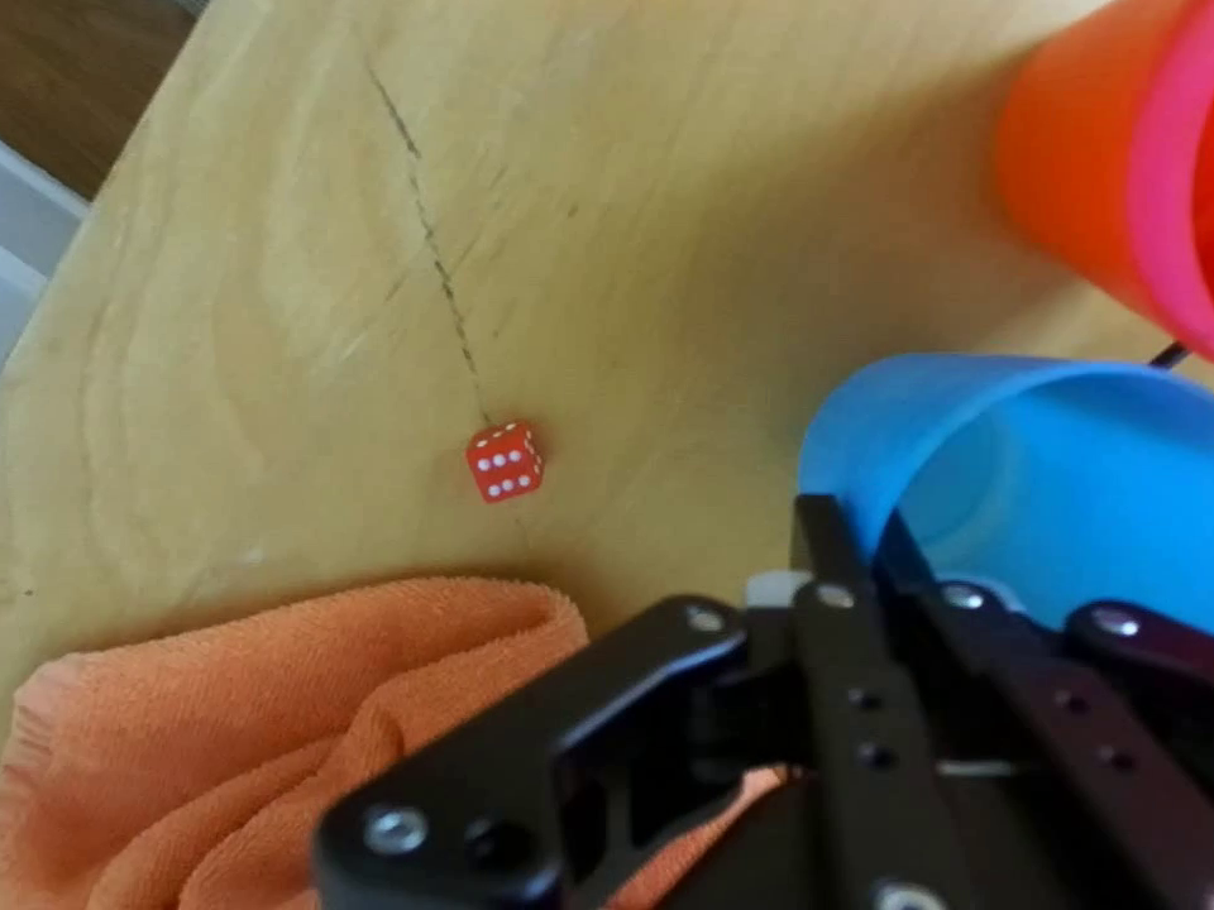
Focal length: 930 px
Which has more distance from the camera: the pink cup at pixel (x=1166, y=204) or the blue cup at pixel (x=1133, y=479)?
blue cup
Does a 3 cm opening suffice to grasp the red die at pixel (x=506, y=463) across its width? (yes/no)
yes
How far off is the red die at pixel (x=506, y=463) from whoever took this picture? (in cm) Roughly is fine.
23
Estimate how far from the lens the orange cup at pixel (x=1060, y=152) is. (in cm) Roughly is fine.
18
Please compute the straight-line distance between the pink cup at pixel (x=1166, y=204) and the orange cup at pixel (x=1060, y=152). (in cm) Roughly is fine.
5
